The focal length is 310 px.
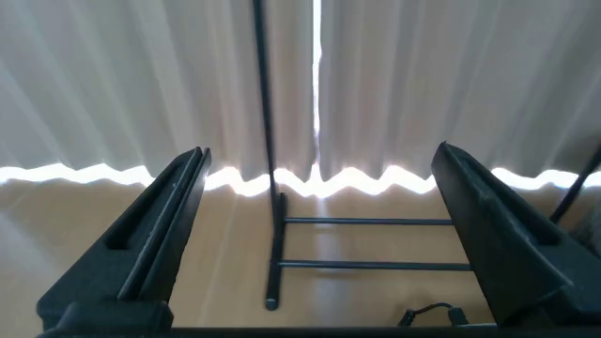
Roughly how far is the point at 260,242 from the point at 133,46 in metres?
0.679

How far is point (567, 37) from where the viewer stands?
774 millimetres

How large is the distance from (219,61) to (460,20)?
0.647m

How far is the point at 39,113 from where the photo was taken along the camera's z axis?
3.373 ft

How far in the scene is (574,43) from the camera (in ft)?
2.572

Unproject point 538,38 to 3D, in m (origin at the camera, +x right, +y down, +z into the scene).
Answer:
(0.622, -0.336, 0.776)

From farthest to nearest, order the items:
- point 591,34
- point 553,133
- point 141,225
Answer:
point 553,133 → point 591,34 → point 141,225

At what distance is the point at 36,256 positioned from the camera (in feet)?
3.019

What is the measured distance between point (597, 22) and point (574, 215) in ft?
1.733

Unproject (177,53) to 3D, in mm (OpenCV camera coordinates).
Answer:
(-340, -323, 854)

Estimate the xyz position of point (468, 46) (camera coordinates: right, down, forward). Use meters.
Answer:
(0.448, -0.321, 0.793)

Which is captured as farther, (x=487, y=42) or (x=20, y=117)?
(x=20, y=117)

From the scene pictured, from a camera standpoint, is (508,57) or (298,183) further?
(298,183)

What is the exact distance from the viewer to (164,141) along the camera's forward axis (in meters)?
1.080

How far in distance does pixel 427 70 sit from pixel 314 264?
0.628 metres

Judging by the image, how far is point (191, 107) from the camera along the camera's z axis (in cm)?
96.4

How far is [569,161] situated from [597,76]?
0.312 m

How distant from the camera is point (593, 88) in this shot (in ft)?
2.785

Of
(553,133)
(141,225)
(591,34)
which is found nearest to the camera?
(141,225)

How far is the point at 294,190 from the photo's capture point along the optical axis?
1085 mm

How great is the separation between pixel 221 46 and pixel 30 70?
618mm

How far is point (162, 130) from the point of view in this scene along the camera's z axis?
3.456 ft

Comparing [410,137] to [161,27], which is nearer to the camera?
[161,27]
